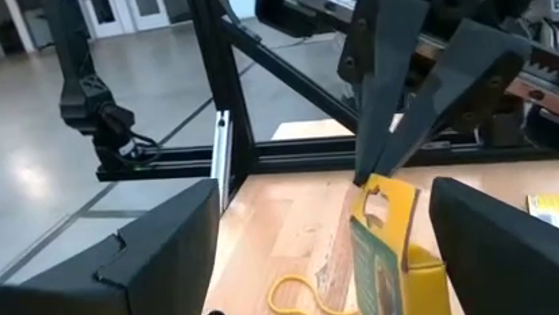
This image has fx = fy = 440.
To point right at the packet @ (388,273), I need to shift 0.6 in to the right and 0.7 in down.
